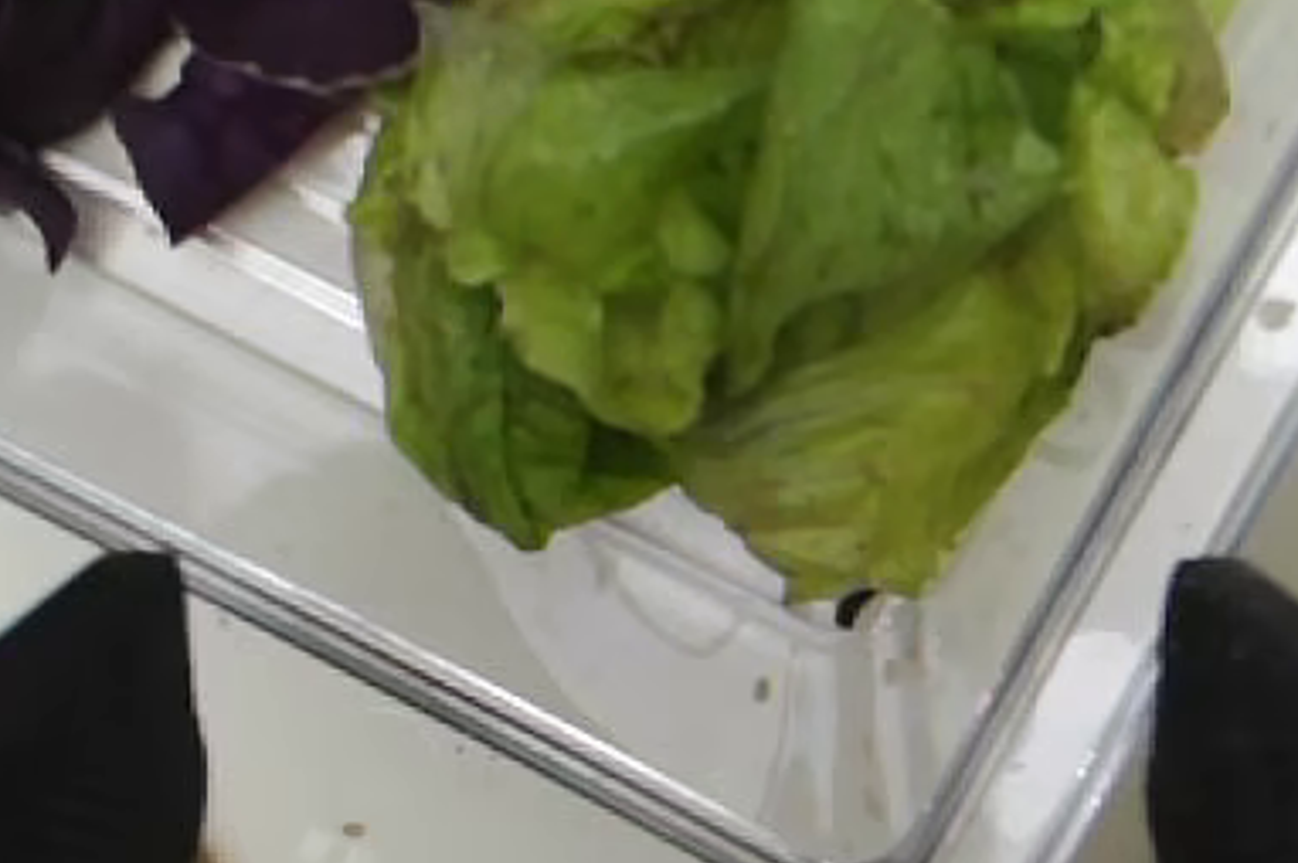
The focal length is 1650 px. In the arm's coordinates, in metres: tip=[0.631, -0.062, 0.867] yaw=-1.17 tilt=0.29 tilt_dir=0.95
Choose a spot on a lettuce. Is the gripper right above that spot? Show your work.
Lettuce: pixel (810, 215)
Where the gripper would land: (765, 440)
Offset right in the picture ~ 0.005 m
Offset up in the picture ~ 0.028 m
Picture right, in the arm's axes = (cos(yaw), sin(yaw)) = (cos(-1.17), sin(-1.17)) = (0.390, -0.921)
Picture up, in the arm's axes = (-sin(yaw), cos(yaw)) = (0.921, 0.390)
Move = offset right * picture right + offset up * picture up = 0.005 * (0.390, -0.921) + 0.028 * (0.921, 0.390) = (0.028, 0.006) m
New position = tip + move = (0.631, -0.062) + (0.028, 0.006) = (0.659, -0.056) m
Distance to move = sqrt(0.028**2 + 0.006**2) = 0.029 m
Lined up (within 0.02 m)? 0.029 >= 0.02, so no
